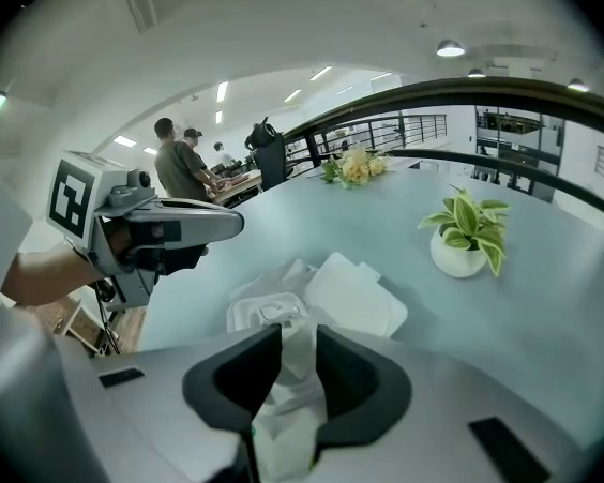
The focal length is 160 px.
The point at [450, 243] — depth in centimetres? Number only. 11.3
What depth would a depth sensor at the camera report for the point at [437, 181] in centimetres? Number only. 31.1
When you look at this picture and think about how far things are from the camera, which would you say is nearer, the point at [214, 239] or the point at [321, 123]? point at [214, 239]
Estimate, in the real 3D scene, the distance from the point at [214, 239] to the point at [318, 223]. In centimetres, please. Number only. 20.3
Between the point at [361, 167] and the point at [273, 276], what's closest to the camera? point at [273, 276]
